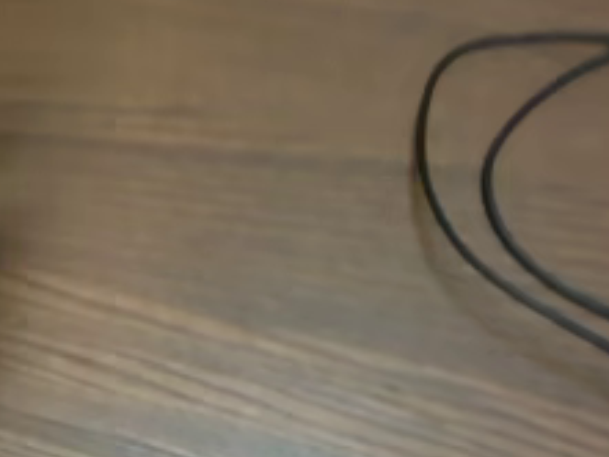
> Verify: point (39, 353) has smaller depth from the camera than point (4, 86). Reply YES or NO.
YES.
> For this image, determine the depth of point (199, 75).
521 millimetres.
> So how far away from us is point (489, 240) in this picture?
491 millimetres.
